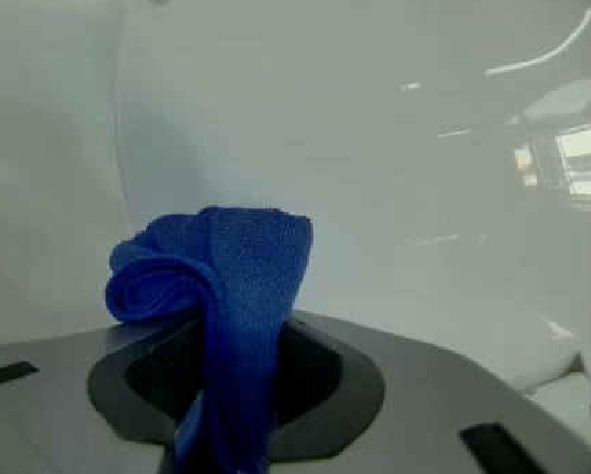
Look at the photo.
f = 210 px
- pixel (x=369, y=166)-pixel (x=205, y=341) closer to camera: Pixel (x=205, y=341)
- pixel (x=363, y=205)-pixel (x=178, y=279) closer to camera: Pixel (x=178, y=279)
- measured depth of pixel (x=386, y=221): 11.4 cm
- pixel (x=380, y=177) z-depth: 11.0 cm
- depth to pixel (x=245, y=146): 11.0 cm
